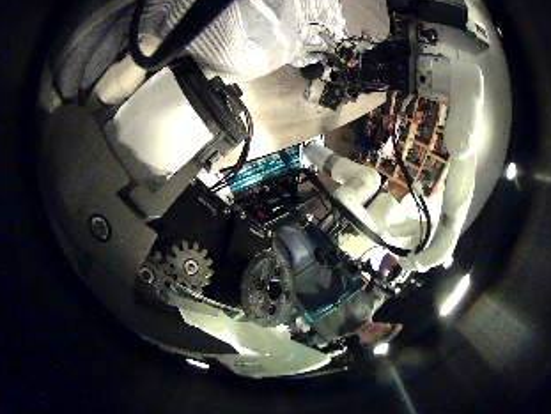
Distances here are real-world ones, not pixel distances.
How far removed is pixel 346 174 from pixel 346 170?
0.039 ft

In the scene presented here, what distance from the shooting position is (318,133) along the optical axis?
39.7cm

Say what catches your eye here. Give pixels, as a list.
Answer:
- garment [321, 20]

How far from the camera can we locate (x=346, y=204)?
369 mm

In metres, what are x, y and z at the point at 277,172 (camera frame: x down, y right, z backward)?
(-0.141, 0.007, -0.559)

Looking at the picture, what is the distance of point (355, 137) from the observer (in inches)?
73.26

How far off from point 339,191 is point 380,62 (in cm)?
34.4

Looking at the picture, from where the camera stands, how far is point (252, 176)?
51.9 centimetres

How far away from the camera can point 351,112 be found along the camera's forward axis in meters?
0.400

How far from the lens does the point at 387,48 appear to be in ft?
0.200

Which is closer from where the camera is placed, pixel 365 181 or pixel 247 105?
pixel 247 105

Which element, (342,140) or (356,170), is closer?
(356,170)

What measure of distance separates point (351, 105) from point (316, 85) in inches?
10.35

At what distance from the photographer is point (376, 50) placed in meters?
0.076

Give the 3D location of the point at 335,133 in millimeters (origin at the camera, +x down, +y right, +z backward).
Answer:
(-946, 869, -1579)

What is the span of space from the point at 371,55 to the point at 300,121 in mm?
262

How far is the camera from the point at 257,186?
0.572 m

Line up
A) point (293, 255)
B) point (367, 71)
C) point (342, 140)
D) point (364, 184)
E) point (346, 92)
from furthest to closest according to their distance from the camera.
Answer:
point (342, 140)
point (293, 255)
point (364, 184)
point (346, 92)
point (367, 71)
